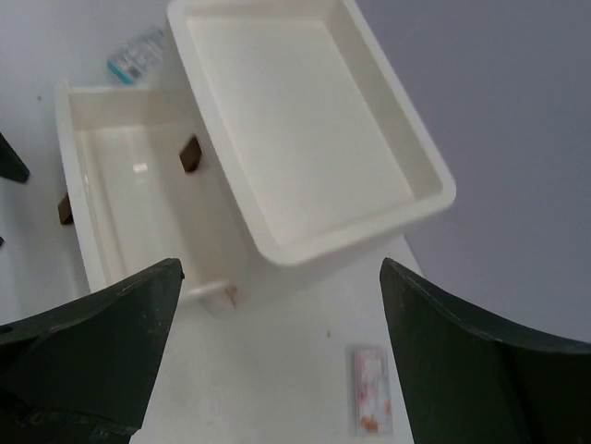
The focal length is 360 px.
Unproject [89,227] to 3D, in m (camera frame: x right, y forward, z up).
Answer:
(-0.186, 0.322, 0.000)

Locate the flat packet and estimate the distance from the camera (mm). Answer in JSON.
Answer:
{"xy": [371, 402], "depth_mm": 499}

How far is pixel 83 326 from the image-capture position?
0.08 meters

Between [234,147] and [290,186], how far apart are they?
57 mm

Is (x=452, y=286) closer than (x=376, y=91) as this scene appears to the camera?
No

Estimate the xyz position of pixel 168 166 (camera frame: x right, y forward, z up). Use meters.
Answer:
(-0.161, 0.457, 0.077)

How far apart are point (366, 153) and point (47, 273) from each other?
1.289ft

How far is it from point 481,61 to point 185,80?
376 millimetres

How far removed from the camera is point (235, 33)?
352mm

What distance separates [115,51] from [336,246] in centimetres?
52.0

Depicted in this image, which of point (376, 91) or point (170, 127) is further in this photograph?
point (170, 127)

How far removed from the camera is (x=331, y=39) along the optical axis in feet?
1.30

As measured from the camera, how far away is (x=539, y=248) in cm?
45.9

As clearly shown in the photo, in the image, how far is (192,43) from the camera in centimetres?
31.8

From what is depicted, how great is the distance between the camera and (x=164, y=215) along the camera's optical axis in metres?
0.44

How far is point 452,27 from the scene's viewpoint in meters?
0.48

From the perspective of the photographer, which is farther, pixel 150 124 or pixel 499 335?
pixel 150 124

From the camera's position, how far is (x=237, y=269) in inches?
13.16
